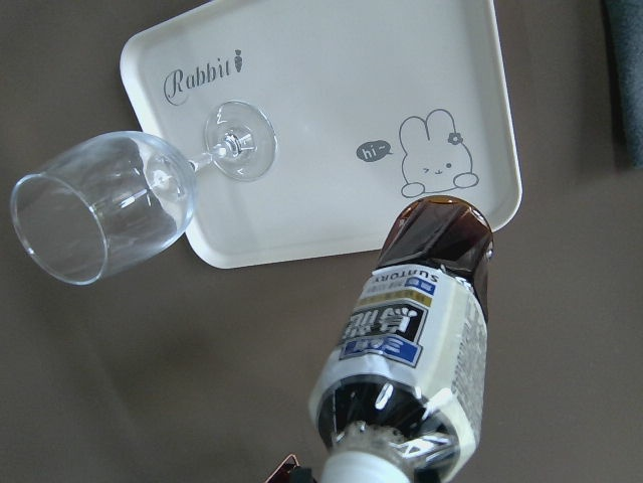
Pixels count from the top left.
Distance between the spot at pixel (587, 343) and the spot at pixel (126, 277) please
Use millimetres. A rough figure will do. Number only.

468

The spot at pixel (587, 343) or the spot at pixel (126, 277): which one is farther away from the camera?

spot at pixel (126, 277)

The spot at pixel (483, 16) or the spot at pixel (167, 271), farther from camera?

spot at pixel (167, 271)

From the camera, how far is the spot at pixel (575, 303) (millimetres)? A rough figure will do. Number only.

366

